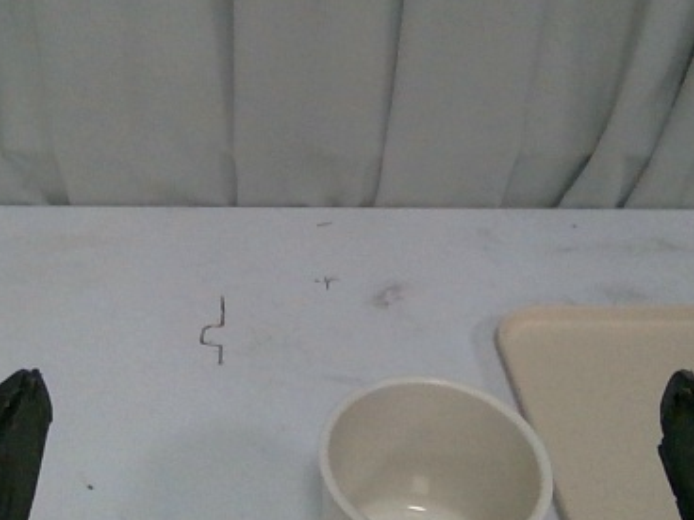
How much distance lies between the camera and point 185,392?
45.9 cm

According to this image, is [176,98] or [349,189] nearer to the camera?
[176,98]

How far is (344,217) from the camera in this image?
0.640m

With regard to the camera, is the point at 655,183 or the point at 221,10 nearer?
the point at 221,10

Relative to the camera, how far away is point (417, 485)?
1.317 ft

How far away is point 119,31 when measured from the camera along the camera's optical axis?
1.679 ft

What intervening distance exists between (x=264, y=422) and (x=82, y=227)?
0.265 meters

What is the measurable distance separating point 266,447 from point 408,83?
28.6 cm

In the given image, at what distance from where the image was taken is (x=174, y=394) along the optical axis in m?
0.457

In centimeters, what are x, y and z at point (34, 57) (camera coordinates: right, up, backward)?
(-22.9, 14.9, -52.5)

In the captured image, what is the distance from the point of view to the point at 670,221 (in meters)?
0.666

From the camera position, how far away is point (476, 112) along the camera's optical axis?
0.586 meters

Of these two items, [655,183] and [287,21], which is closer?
[287,21]

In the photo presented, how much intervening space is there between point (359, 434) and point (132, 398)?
0.165m

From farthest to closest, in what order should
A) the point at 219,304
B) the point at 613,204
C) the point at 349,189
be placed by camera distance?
the point at 613,204 → the point at 349,189 → the point at 219,304

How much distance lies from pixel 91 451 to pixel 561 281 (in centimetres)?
35.6

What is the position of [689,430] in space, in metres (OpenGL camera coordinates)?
(0.043, -0.021, -0.100)

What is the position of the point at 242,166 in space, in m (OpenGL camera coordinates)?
(-0.085, 0.076, -0.604)

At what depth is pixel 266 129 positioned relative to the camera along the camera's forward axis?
0.579 meters

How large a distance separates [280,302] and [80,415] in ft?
0.530

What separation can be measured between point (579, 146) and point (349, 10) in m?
0.232

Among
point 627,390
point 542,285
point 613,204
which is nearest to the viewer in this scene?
point 627,390

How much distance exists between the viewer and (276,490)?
15.92 inches
